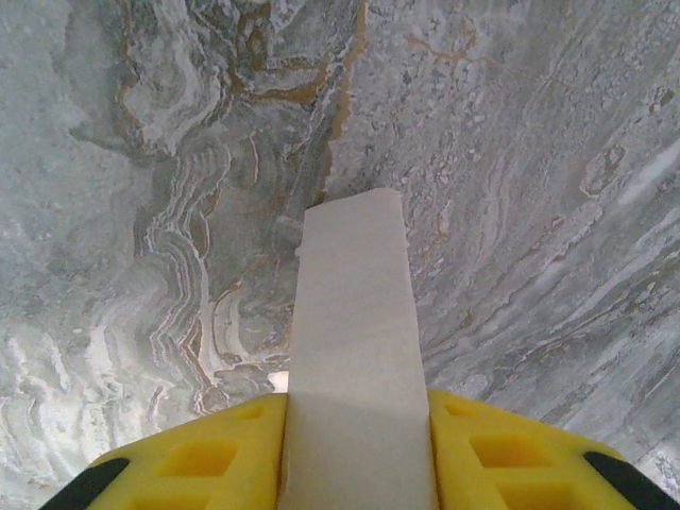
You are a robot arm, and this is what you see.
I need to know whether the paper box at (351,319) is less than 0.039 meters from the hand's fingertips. yep
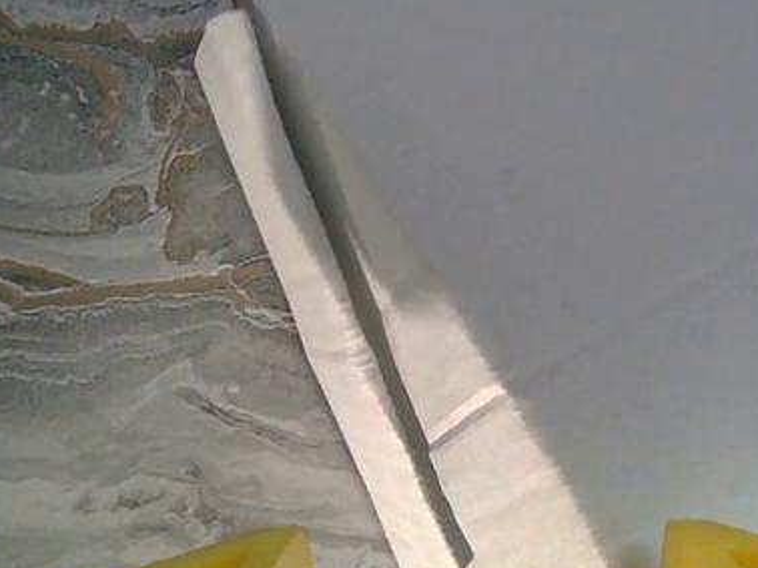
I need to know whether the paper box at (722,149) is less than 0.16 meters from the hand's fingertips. yep
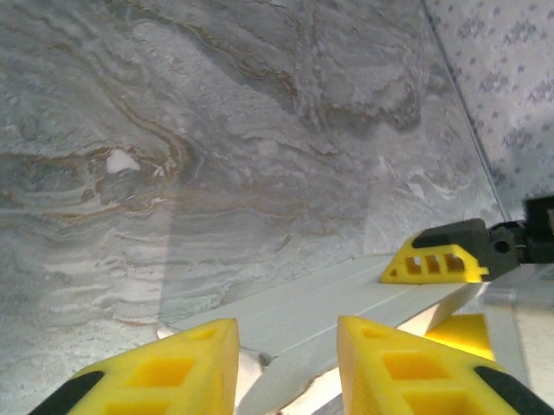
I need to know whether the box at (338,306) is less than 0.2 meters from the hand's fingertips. yep
